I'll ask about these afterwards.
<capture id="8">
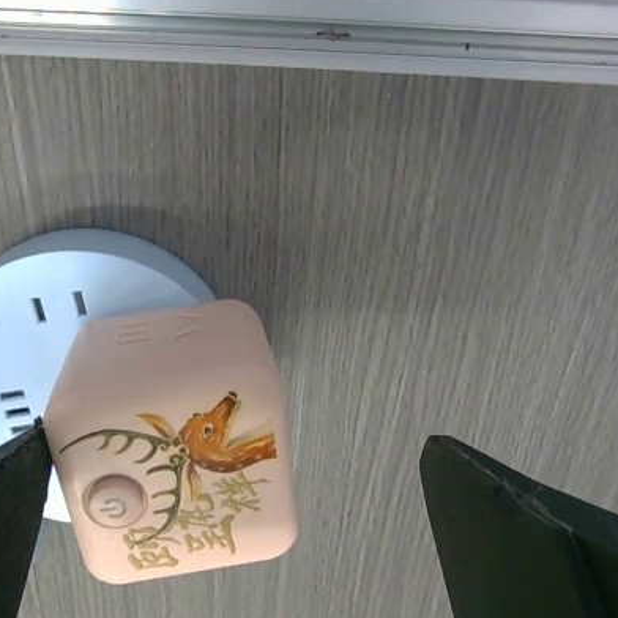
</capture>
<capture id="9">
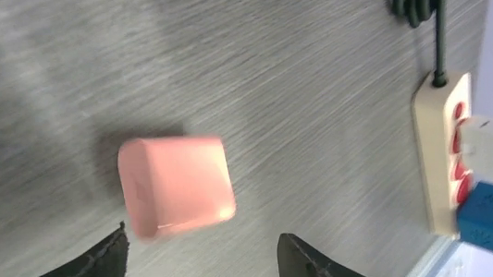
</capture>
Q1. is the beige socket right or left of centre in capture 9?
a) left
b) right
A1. b)

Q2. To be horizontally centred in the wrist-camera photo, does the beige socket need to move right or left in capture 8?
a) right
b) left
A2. a)

